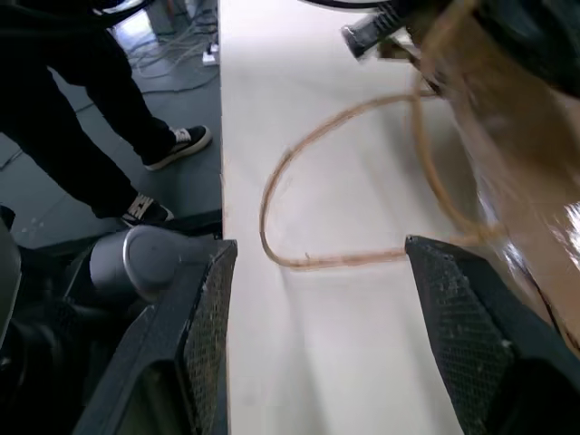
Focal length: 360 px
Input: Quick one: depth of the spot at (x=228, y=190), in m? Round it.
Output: 0.24 m.
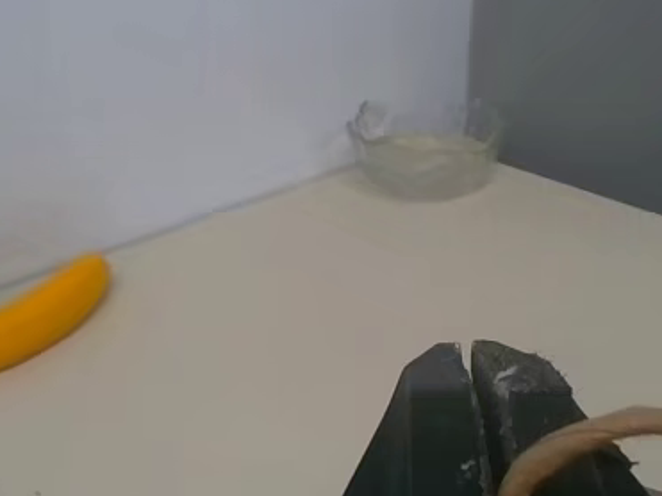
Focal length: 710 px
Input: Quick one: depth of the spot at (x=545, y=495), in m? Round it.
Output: 0.06 m.
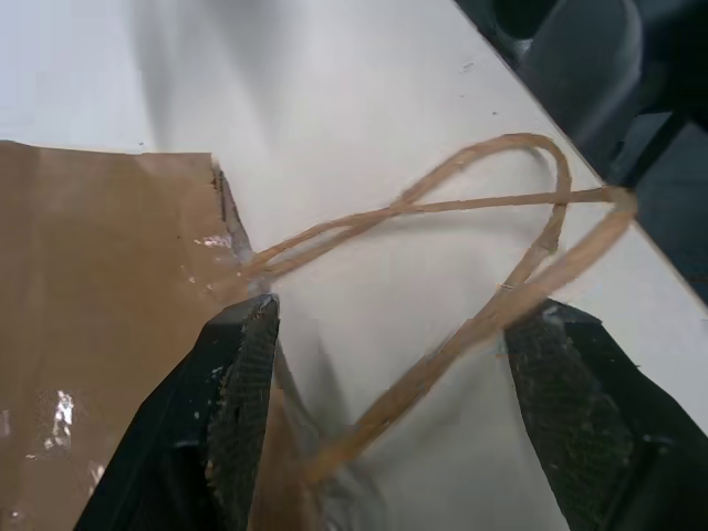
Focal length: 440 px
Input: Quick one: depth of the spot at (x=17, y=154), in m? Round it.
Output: 0.14 m.
